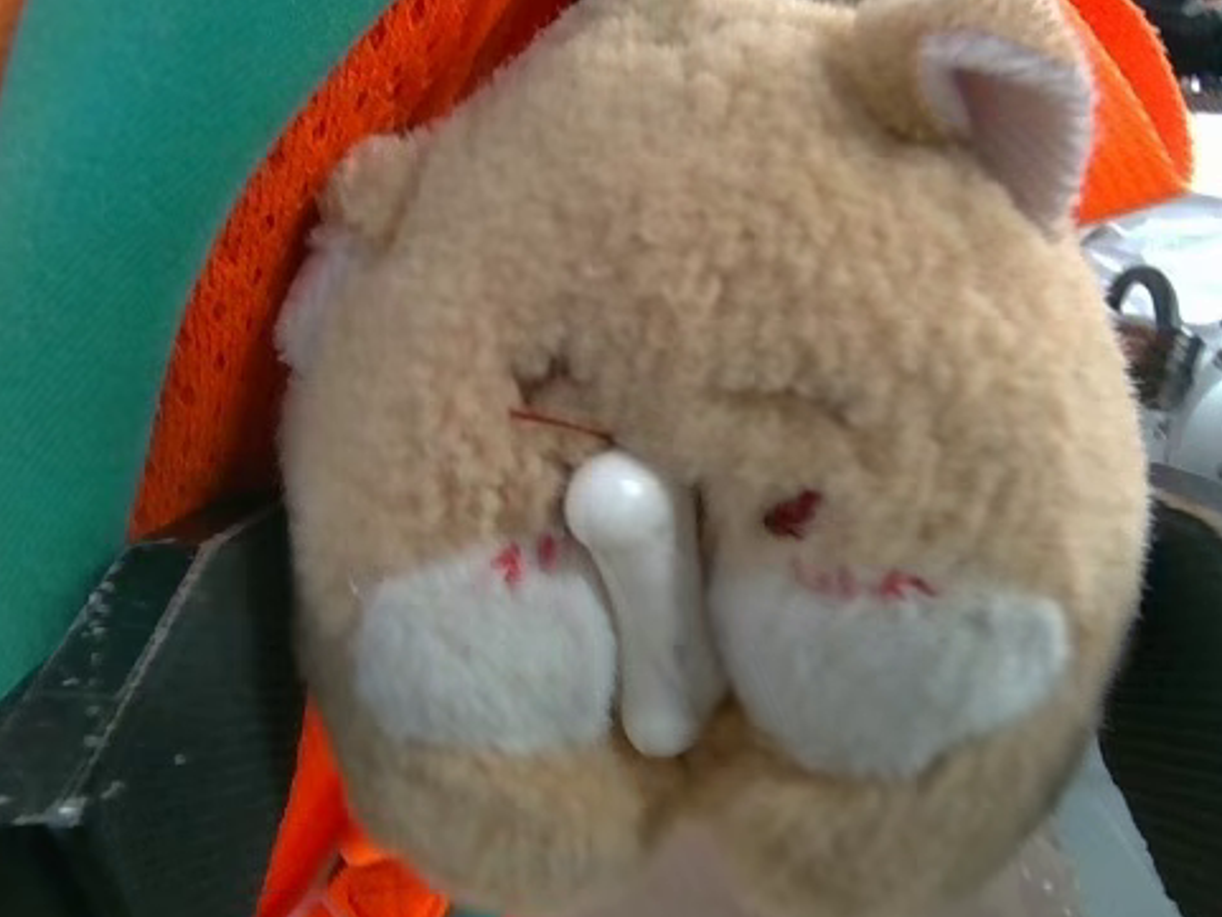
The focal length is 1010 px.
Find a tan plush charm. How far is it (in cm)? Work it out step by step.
Pixel: (712, 466)
Endpoints: (291, 509), (1129, 393)
Span in pixels = √((1129 − 291)² + (509 − 393)²) = 846 px
Real span ≈ 6.1 cm
Distance = focal length × real span ÷ span in pixels = 1010 × 6.1 ÷ 846 = 7.3 cm
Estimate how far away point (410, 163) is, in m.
0.07
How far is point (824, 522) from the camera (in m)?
0.07
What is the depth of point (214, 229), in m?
0.08
